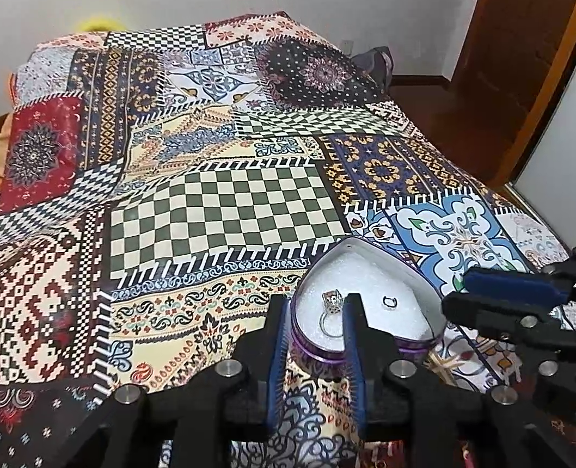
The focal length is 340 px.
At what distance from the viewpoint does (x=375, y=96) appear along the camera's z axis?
638 millimetres

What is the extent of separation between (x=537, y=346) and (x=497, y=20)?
213.2cm

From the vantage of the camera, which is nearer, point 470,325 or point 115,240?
point 470,325

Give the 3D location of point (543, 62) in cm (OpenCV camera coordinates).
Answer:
(130.3, -88.6, 118.5)

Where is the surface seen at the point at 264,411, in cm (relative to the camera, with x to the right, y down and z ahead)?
(-0.6, 4.2, 7.1)

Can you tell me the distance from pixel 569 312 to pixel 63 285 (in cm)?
46.8

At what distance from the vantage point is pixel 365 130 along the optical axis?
1.365ft

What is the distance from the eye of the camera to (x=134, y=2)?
3.323 ft

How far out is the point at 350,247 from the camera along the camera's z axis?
0.244 m

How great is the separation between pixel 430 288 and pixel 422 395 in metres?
0.162

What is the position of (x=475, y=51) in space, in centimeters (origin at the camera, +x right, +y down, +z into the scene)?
(115.2, -114.3, 163.0)

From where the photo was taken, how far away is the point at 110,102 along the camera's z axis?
502 millimetres

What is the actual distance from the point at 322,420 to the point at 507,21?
83.81 inches

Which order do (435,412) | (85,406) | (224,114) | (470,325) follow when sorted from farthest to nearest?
(224,114), (85,406), (470,325), (435,412)

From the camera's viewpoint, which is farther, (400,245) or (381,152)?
(381,152)

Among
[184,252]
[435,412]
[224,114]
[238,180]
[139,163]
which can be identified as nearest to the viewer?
[435,412]

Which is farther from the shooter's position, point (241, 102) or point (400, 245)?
point (241, 102)

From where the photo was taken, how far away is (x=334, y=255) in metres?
0.237

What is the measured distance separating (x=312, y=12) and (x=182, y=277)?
5.200 feet

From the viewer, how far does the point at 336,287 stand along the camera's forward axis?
222mm

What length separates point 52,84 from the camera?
0.452m

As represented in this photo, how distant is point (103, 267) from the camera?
24.9 cm

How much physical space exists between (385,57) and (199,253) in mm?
1593
